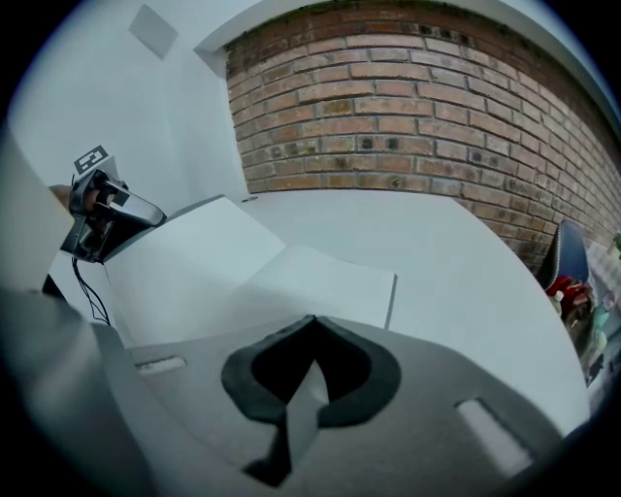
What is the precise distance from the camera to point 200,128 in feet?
1.219

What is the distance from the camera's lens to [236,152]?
0.532 m

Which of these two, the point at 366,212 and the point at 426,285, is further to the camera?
the point at 366,212

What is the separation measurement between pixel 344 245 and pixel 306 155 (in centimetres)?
41.6

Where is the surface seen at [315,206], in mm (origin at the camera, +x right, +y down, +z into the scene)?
(10, -103, 374)

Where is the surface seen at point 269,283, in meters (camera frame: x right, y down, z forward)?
(-0.048, 0.043, 0.160)

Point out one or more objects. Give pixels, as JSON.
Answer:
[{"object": "notebook", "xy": [244, 267]}]

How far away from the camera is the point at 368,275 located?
15.7 centimetres

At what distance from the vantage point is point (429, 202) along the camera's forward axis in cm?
34.4

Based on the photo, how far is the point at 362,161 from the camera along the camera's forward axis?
428mm

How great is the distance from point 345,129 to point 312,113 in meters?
0.124

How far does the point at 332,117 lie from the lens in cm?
37.9

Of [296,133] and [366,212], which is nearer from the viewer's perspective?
[366,212]

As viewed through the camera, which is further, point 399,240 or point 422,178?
point 422,178

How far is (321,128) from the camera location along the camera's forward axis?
40.7cm

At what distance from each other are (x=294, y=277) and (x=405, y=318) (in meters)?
0.120

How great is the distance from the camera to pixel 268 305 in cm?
13.6

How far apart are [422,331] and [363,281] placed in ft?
0.241
